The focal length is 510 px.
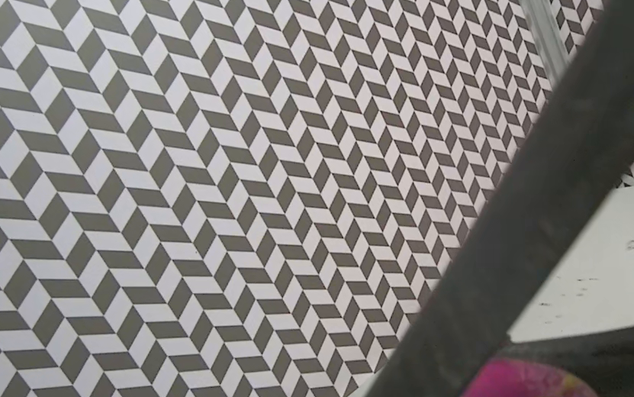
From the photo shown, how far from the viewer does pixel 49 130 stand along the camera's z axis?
56.0 centimetres

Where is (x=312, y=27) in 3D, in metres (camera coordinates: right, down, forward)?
(0.003, -0.188, 0.641)

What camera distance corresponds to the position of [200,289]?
0.59 meters

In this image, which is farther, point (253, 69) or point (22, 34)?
point (253, 69)

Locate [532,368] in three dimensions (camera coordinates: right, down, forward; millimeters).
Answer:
(37, 28, 81)

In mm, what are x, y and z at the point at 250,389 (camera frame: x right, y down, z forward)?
(-65, 198, 595)

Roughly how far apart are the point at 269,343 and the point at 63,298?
19.1 centimetres

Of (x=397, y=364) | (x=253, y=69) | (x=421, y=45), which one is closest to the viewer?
(x=397, y=364)

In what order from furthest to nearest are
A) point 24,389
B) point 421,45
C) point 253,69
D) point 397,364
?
point 421,45, point 253,69, point 24,389, point 397,364

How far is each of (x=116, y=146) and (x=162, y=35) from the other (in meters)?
0.12

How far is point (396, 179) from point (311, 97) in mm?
140

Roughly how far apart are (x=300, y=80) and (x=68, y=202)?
254 millimetres

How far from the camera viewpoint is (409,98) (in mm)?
677

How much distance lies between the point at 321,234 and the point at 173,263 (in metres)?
0.15

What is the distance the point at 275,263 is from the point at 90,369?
0.19m

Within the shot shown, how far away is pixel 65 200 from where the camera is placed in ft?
1.83

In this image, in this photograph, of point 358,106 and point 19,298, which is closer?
point 19,298

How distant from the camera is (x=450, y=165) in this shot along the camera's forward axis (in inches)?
27.23

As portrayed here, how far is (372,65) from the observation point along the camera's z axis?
2.175ft

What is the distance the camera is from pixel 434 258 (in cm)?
67.7

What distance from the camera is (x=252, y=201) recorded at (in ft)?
2.00

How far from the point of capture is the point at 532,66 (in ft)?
2.46
